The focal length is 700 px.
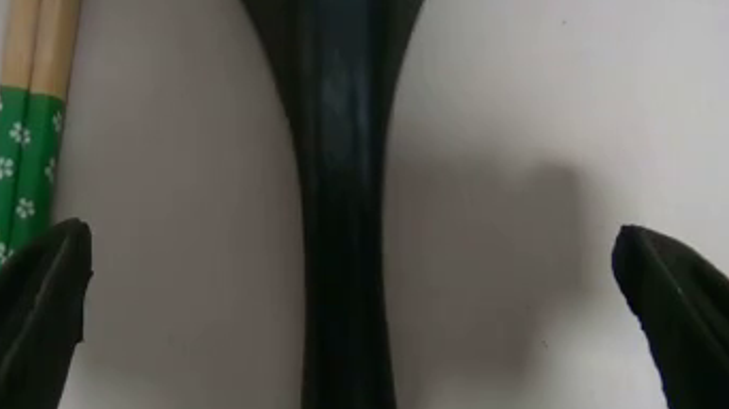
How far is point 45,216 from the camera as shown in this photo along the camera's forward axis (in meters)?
0.152

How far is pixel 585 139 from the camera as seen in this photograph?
17.0 centimetres

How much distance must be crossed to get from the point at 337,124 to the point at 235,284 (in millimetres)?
44

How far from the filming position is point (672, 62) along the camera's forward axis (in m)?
0.173

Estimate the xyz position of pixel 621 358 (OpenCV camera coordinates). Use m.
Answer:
(0.059, 0.036, 0.164)

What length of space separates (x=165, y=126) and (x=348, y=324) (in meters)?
0.064

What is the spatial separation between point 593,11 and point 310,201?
82 millimetres

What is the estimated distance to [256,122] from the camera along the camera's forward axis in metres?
0.165

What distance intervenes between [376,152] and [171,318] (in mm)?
60

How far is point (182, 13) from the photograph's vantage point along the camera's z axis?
16.6 centimetres

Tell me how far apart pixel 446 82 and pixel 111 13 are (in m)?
0.081

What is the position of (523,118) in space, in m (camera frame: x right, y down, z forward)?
(0.037, -0.020, 0.168)

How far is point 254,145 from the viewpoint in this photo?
6.47 inches

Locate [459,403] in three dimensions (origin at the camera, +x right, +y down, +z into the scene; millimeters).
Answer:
(21, 46, 159)

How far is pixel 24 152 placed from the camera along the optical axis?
0.151 m

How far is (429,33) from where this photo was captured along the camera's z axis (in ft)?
0.553

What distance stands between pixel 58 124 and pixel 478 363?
4.37 inches

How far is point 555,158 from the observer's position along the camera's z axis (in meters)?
0.168
